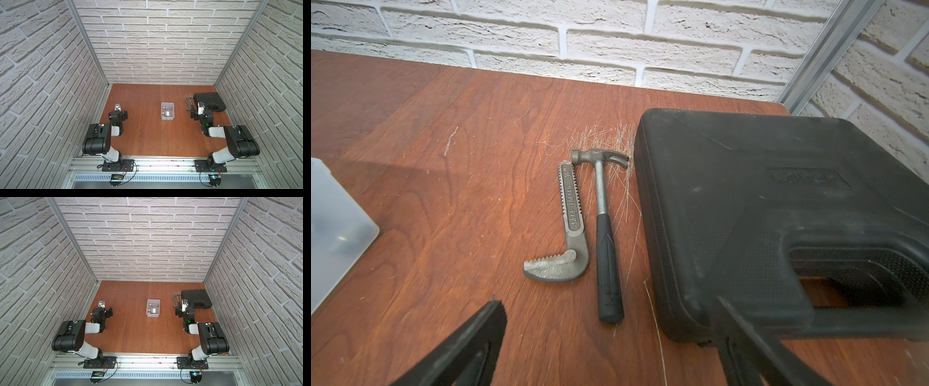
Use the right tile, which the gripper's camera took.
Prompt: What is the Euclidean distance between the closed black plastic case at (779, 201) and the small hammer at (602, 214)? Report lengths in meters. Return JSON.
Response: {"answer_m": 0.134}

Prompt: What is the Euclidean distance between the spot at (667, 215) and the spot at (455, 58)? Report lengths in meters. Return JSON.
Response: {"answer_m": 0.485}

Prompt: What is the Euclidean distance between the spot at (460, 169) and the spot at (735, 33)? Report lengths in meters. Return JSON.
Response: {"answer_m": 0.448}

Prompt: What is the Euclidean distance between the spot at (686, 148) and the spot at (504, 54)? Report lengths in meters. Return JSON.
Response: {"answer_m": 0.384}

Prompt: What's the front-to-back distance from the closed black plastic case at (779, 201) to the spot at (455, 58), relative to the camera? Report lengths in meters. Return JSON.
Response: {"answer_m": 0.250}

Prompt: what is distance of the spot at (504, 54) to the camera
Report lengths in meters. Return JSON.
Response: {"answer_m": 0.393}

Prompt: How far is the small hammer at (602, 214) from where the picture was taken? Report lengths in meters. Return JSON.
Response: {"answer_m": 0.191}

